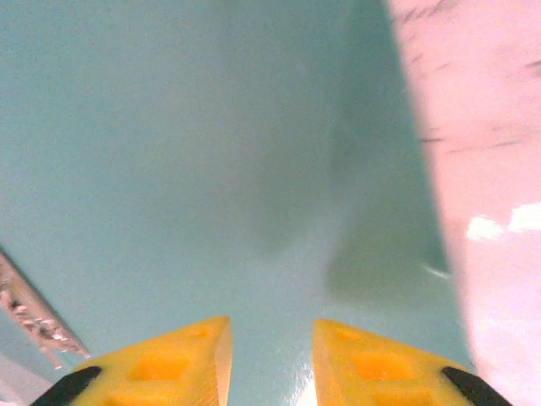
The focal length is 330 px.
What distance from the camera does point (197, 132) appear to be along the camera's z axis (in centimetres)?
9.0

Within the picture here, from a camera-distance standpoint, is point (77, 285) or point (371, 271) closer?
point (371, 271)

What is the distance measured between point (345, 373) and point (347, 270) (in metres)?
0.04

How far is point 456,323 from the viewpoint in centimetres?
9.0

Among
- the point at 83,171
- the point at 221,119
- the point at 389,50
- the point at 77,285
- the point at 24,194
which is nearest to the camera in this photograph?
the point at 389,50

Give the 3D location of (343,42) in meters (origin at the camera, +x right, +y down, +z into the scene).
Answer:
(0.015, -0.032, 0.065)

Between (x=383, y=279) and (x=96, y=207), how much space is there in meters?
0.10

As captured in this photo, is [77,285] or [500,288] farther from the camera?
[77,285]

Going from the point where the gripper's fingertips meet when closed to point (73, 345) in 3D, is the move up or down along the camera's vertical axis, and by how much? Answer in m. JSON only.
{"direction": "down", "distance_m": 0.051}

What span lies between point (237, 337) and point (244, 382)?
0.108 ft

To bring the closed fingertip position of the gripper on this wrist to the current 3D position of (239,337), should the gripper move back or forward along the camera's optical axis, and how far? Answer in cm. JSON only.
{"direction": "forward", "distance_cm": 4.0}

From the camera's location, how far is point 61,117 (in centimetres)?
10.6

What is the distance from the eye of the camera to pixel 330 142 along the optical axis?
0.254 ft

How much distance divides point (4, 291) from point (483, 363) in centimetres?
24.3

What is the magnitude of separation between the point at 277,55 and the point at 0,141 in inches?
4.60

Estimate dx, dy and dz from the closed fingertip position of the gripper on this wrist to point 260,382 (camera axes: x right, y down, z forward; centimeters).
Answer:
(-0.5, 4.2, 5.2)

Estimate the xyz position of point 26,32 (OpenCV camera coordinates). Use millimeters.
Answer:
(-69, -49, 93)

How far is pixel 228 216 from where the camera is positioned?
3.99 inches

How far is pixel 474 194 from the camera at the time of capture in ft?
0.23

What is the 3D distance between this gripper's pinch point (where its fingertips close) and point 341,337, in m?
0.02

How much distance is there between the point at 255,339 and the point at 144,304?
0.176 feet

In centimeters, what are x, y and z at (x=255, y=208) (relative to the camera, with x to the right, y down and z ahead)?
(-0.4, 0.1, 9.5)

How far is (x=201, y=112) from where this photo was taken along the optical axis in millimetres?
86

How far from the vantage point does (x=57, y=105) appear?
0.10 meters

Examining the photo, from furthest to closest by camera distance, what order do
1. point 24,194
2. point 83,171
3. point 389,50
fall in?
1. point 24,194
2. point 83,171
3. point 389,50

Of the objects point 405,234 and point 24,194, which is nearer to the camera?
point 405,234

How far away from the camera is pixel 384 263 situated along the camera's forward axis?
89mm
